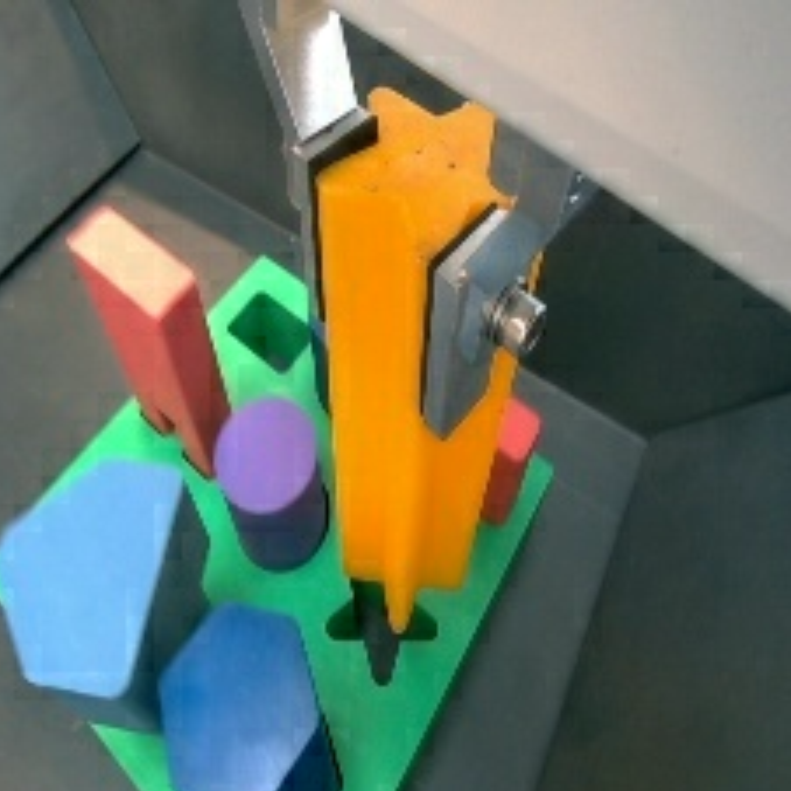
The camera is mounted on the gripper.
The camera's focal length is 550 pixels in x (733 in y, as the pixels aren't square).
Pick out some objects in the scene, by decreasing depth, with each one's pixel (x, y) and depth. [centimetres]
1. red rectangular block: [519, 428]; 26.4 cm
2. purple cylinder: [267, 449]; 26.2 cm
3. red rectangular block: [145, 299]; 23.5 cm

